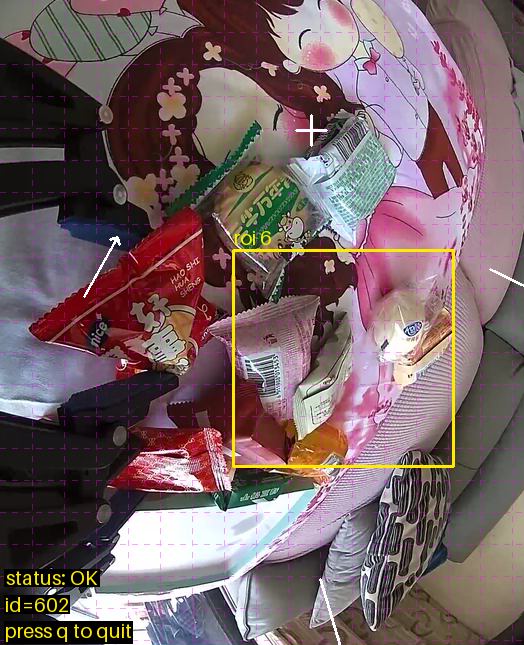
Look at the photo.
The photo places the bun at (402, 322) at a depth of 18.5 centimeters.
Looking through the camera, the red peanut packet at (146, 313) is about 9.0 centimeters away.
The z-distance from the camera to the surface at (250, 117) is 12.0 centimeters.
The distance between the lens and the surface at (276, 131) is 13.0 centimeters.
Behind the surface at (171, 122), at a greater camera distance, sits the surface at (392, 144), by 5.7 centimeters.
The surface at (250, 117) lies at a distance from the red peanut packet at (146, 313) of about 11.8 centimeters.
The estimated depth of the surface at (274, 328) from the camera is 14.5 centimeters.
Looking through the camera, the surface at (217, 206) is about 11.8 centimeters away.
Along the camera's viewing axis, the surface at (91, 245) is 10.9 centimeters out.
